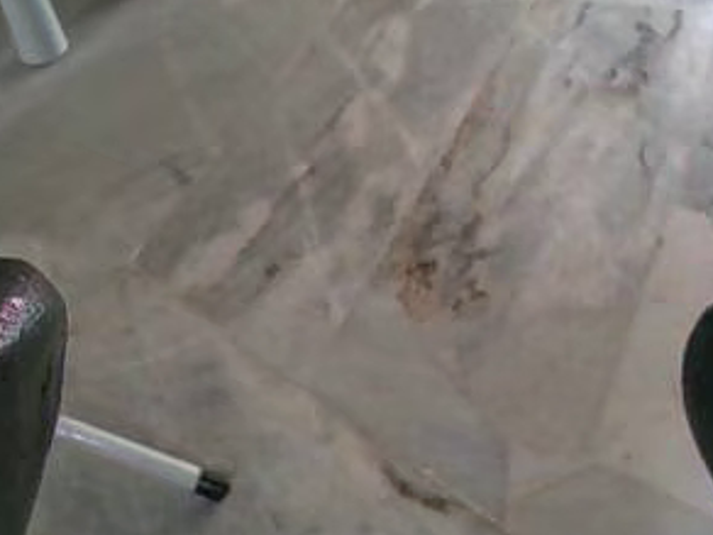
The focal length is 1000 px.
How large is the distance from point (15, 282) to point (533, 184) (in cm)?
121.1

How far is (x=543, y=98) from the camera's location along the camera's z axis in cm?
140.2

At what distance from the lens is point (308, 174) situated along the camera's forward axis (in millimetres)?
1332

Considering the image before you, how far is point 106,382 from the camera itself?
111.1cm

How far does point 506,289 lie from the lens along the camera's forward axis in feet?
3.748

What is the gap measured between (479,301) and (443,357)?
0.303 ft

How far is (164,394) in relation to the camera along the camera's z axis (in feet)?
3.572

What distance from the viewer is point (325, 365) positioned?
1091 millimetres

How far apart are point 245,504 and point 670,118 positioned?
2.536 ft

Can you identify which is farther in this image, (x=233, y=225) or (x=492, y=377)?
(x=233, y=225)

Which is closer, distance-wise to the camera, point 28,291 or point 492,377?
point 28,291

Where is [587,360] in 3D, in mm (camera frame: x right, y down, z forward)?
(242, 98, 1055)

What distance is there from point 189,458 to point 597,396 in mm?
422

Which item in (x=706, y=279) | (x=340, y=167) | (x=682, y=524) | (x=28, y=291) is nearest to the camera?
(x=28, y=291)

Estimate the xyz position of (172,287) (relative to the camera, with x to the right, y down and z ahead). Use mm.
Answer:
(-225, 24, 1210)

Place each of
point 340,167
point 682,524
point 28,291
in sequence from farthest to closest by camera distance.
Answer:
point 340,167 → point 682,524 → point 28,291

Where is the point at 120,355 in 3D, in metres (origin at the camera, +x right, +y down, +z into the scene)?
(-0.271, 0.101, 1.140)

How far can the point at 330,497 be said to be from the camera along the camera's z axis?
0.972 meters

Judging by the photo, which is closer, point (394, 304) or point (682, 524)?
point (682, 524)

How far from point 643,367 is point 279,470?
0.389 meters

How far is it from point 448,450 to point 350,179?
452 mm

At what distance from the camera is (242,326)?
3.767 ft

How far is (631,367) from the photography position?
3.416ft
